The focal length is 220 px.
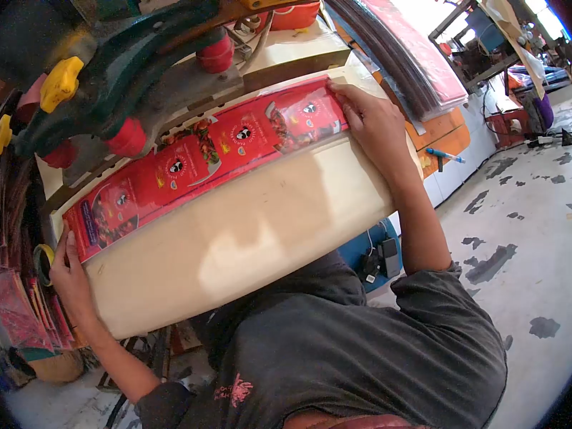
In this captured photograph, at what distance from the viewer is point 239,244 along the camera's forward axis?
294 millimetres

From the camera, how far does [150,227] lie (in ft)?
0.898

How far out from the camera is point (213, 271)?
0.954 feet

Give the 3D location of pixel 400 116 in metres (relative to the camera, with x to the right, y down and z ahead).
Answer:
(0.172, -0.143, 0.270)

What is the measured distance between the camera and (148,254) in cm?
27.4

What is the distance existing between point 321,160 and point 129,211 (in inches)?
11.59

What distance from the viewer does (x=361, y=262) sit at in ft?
2.148

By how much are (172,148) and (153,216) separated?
4.00 inches

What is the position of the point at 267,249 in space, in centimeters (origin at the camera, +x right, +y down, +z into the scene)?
(-2.5, 4.8, 30.2)

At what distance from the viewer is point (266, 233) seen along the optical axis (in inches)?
11.78

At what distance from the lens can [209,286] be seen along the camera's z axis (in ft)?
0.955

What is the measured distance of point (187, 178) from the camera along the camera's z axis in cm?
27.8

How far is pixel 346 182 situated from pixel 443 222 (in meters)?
1.013

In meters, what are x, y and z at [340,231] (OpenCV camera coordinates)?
(0.081, 0.026, 0.318)

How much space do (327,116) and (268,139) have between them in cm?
9.6

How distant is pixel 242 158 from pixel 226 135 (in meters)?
0.043

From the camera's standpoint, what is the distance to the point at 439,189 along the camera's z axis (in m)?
1.275
